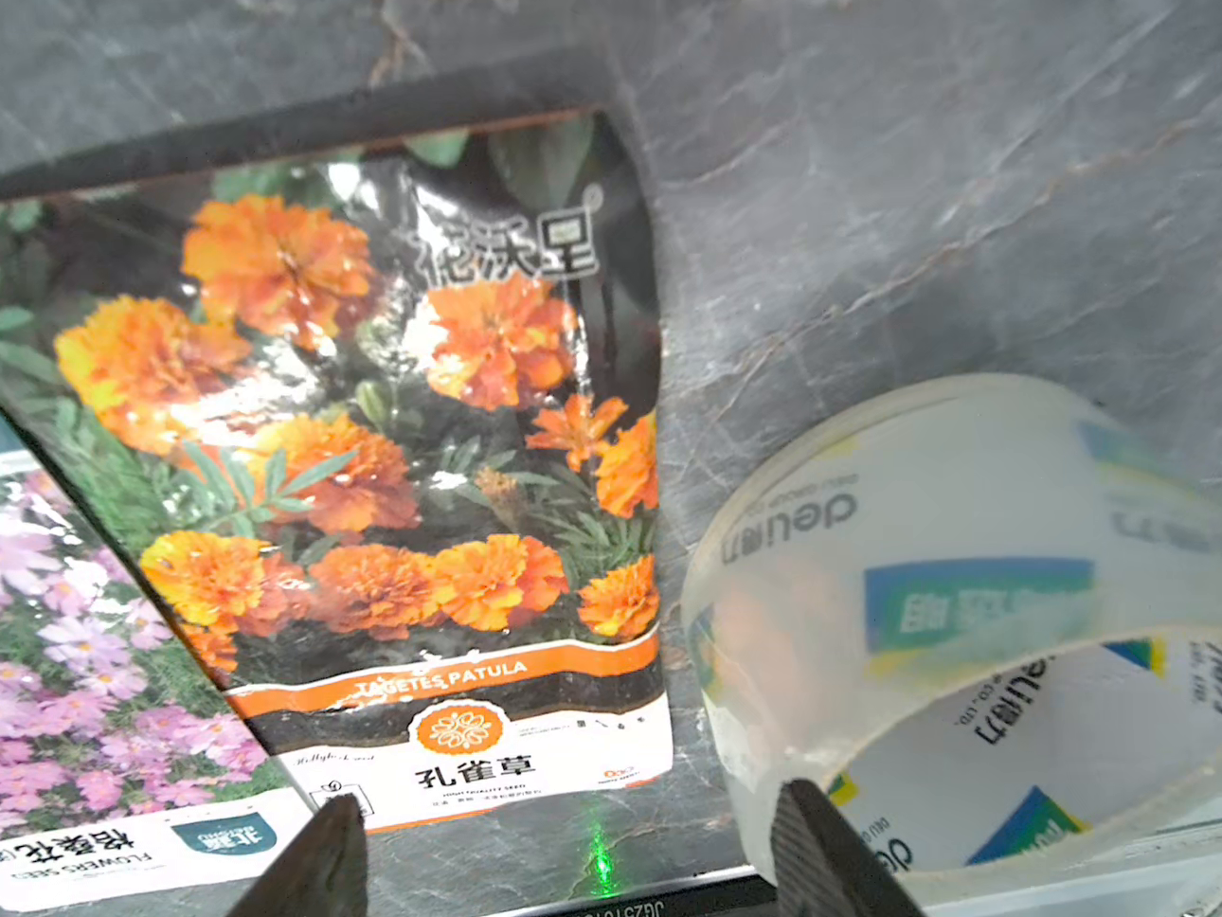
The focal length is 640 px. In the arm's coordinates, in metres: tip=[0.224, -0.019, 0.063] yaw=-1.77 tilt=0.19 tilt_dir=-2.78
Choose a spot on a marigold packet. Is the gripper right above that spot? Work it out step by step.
Marigold packet: at (330, 363)
Where the gripper would land: (544, 587)
Offset right in the image: about -0.034 m
Offset up in the image: about 0.051 m
Image right, in the arm's axes = (cos(yaw), sin(yaw)) = (cos(-1.77), sin(-1.77)) = (-0.198, -0.980)
Image up, in the arm's axes = (-sin(yaw), cos(yaw)) = (0.980, -0.198)
Move = offset right * image right + offset up * image up = -0.034 * (-0.198, -0.980) + 0.051 * (0.980, -0.198) = (0.057, 0.023) m
Goal = tip + move = (0.224, -0.019) + (0.057, 0.023) = (0.281, 0.004) m
Distance to move = sqrt(0.057^2 + 0.023^2) = 0.061 m
Lined up (within 0.02 m)? 0.061 >= 0.02, so no
